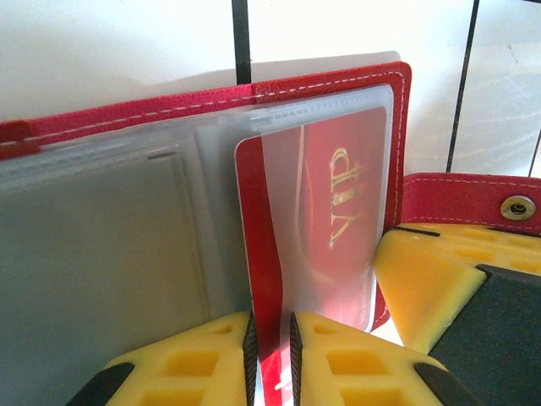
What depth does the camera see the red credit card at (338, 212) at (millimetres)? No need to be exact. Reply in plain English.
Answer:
About 98mm from the camera.
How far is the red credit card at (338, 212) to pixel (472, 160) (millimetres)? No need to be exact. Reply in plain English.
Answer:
I'd say 96mm.
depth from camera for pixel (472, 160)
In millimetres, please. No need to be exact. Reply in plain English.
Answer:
It's about 154mm away.
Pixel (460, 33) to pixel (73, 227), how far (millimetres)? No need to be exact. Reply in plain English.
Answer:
138mm
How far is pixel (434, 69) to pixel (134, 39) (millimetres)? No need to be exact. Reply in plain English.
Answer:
About 102mm apart.
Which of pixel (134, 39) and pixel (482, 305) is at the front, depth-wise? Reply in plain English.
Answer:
Pixel (134, 39) is closer to the camera.
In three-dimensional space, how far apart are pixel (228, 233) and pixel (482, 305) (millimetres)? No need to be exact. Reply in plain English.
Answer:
Looks like 66mm.
